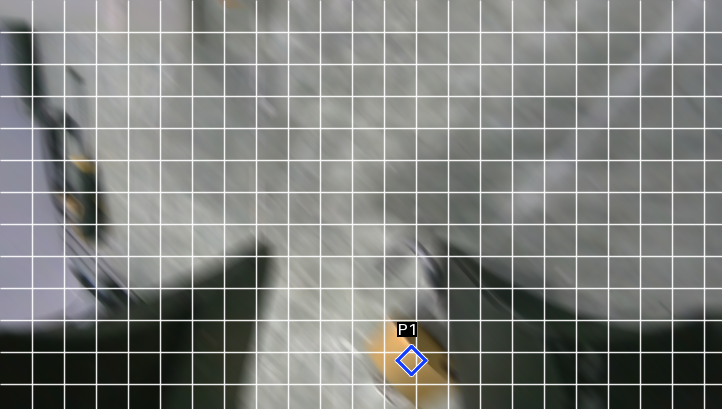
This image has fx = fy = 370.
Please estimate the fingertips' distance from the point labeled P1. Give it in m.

0.055

